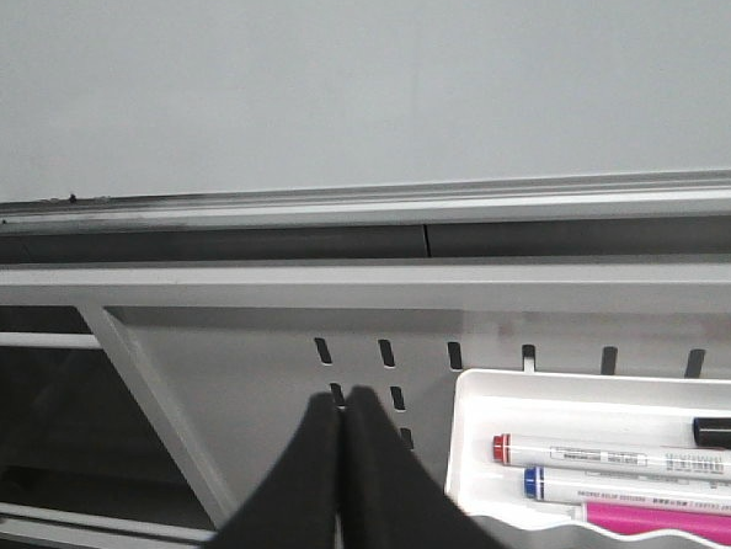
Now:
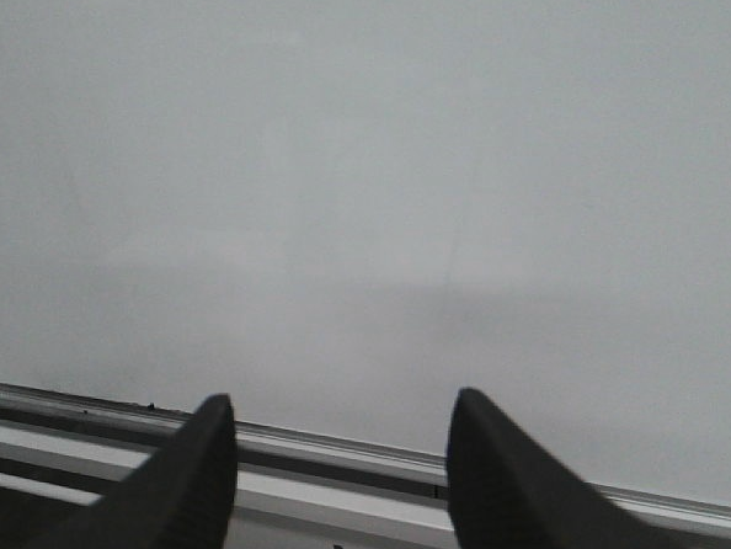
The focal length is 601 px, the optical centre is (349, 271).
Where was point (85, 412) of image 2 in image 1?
[4, 223]
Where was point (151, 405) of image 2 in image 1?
[72, 197]
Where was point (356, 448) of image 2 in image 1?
[314, 199]
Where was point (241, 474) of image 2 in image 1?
[197, 270]
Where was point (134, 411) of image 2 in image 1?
[56, 209]
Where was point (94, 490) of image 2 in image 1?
[49, 329]
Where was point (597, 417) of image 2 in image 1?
[600, 75]
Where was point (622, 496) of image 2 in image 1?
[637, 187]
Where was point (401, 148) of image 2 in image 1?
out of view
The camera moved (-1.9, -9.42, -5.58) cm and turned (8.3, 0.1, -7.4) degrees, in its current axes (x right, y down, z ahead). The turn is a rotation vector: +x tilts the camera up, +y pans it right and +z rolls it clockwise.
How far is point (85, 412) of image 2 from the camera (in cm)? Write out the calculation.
In image 1: (4, 223)
Lens distortion: small
Without the rotation = (4, 223) rotated by (-8.3, -0.1, 7.4) degrees = (8, 266)
Shift in y = 266 − 412 = -146 px
Pixels from centre = 266 − 271 = -5 px
Depth = (focal length × move down − pixels from centre × move ahead) ÷ shift = (601 × (-9.42) − (-5) × (-5.58)) ÷ (-146) = (-5661.42 − 27.9) ÷ (-146) = -5689.32 ÷ (-146) = 39.0 cm
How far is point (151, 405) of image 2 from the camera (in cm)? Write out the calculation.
In image 1: (72, 197)
Lens distortion: small
Without the rotation = (72, 197) rotated by (-8.3, -0.1, 7.4) degrees = (80, 249)
Shift in y = 249 − 405 = -156 px
Pixels from centre = 249 − 271 = -22 px
Depth = (focal length × move down − pixels from centre × move ahead) ÷ shift = (601 × (-9.42) − (-22) × (-5.58)) ÷ (-156) = (-5661.42 − 122.76) ÷ (-156) = -5784.18 ÷ (-156) = 37.1 cm
